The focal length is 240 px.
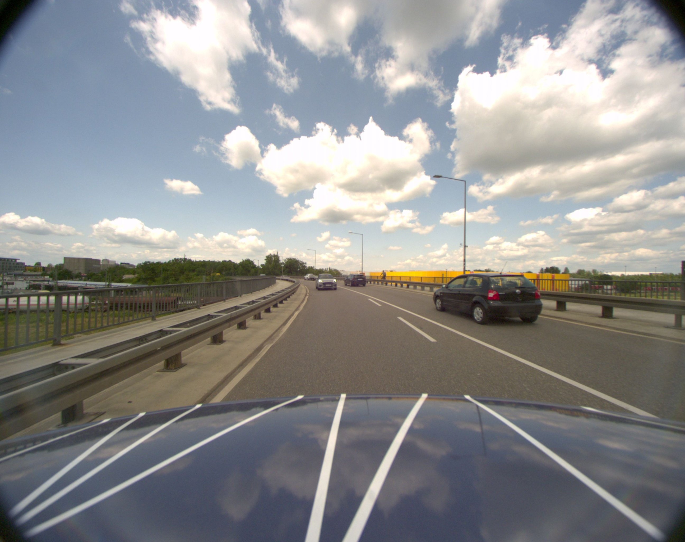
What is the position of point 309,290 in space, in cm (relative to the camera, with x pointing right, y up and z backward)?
(-337, -162, -2351)

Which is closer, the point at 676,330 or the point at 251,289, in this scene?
the point at 676,330

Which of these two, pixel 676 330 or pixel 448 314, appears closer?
pixel 676 330

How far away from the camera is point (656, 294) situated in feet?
25.3

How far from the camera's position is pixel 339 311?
10744 mm

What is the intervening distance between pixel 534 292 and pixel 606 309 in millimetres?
2011

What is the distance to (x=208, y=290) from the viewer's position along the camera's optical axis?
390 inches

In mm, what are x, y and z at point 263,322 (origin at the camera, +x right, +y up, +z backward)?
(-2686, -1605, -8002)

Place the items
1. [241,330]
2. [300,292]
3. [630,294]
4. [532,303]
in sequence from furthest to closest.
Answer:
[300,292]
[630,294]
[241,330]
[532,303]

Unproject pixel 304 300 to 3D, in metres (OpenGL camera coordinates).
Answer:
(-2.45, -1.66, -14.89)

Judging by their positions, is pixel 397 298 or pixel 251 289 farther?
pixel 251 289

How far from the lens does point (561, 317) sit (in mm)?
5194

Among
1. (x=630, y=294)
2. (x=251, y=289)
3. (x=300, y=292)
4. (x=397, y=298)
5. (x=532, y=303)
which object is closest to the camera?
(x=532, y=303)

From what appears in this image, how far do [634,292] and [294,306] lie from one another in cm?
1304

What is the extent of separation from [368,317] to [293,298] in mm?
7184

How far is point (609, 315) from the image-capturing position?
667 cm

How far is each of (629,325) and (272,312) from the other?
1103cm

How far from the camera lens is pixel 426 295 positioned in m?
16.2

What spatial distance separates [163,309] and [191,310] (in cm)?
147

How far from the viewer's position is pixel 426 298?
583 inches

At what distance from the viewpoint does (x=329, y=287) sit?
2196 cm

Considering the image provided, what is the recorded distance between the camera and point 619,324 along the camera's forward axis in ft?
21.4

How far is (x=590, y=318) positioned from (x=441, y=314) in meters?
4.27
